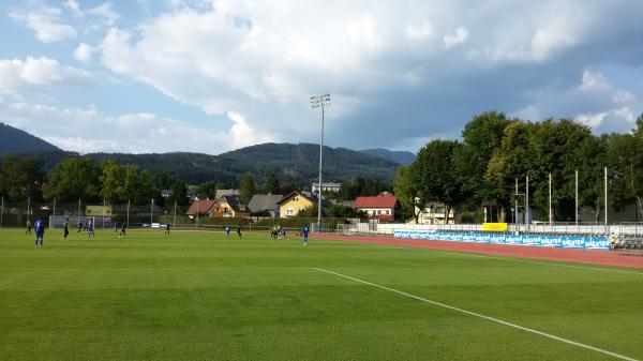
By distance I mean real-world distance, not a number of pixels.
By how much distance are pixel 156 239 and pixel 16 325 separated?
45.1m

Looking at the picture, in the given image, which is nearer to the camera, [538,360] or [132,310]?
[538,360]

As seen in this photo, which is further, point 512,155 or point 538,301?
point 512,155

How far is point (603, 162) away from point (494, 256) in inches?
1576

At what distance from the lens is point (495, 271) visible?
23.5 meters

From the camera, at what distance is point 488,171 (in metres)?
75.0

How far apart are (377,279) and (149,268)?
366 inches

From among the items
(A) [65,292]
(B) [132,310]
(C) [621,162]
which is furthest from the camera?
(C) [621,162]

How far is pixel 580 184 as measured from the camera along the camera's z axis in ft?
221

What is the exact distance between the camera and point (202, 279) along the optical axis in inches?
703

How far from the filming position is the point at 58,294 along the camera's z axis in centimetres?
1370

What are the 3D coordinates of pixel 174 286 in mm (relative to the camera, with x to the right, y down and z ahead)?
(-4378, 3152, 15789)

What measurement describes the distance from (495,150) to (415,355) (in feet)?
242

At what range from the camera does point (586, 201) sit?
68.4 metres

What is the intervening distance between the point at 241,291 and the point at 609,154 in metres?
64.3

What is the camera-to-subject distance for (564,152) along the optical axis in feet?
230

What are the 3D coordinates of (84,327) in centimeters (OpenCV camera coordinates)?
(-432, 267, 966)

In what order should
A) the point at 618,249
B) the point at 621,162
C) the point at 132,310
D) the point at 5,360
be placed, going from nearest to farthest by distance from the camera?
1. the point at 5,360
2. the point at 132,310
3. the point at 618,249
4. the point at 621,162

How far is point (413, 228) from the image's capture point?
73.8 meters

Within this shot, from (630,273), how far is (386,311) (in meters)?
17.0

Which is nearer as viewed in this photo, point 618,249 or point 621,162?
point 618,249

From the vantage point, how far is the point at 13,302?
1214cm

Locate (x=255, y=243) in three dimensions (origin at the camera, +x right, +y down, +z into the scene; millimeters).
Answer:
(-5995, 5751, 48344)
